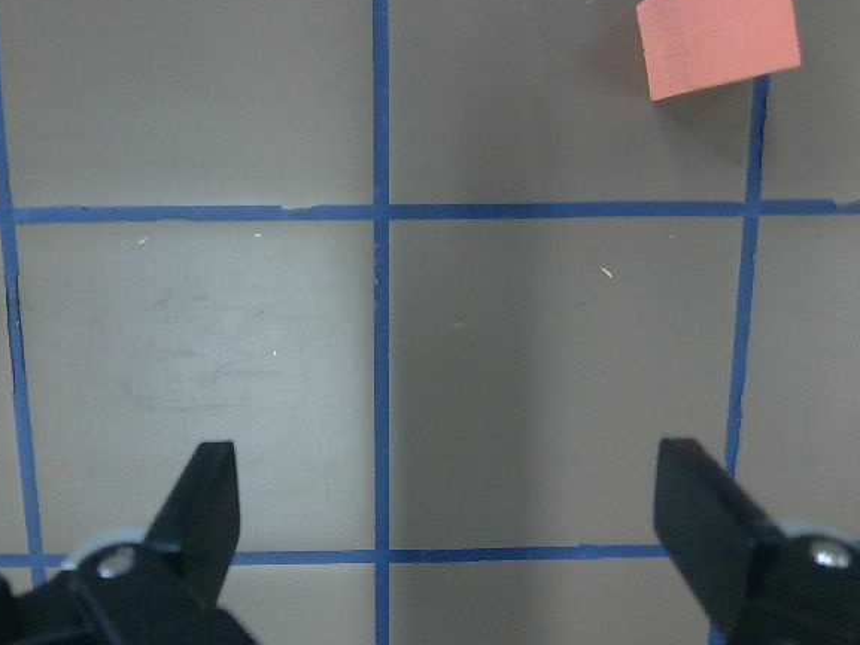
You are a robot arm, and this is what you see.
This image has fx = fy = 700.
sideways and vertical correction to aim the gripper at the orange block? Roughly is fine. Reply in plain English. Getting the TCP in line with the orange block takes 6 in right and 5 in up.
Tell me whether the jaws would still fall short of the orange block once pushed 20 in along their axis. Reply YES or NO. NO.
